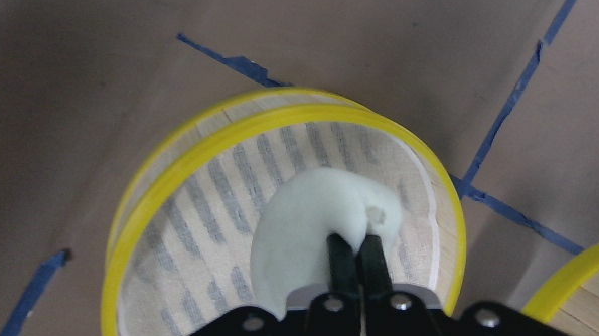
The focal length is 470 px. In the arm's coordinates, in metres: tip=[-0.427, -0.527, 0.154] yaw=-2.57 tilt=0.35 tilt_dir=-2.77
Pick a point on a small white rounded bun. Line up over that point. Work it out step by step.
Small white rounded bun: pixel (326, 201)
Going straight down, the gripper lands at: (284, 184)
Gap right in the picture ≈ -0.002 m
Gap up in the picture ≈ 0.017 m (measured in the arm's xy plane; from this camera angle, the point appears below the landing spot)
Picture right, in the arm's axes = (cos(yaw), sin(yaw)) = (cos(-2.57), sin(-2.57)) = (-0.841, -0.541)
Picture up, in the arm's axes = (-sin(yaw), cos(yaw)) = (0.541, -0.841)
Move = gap right × picture right + gap up × picture up = -0.002 × (-0.841, -0.541) + 0.017 × (0.541, -0.841) = (0.011, -0.013) m
Target = tip + move = (-0.427, -0.527) + (0.011, -0.013) = (-0.416, -0.540) m
Length of the move = √(0.011² + (-0.013)²) = 0.017 m
Lined up before the move (within 0.02 m)? 0.017 < 0.02, so yes
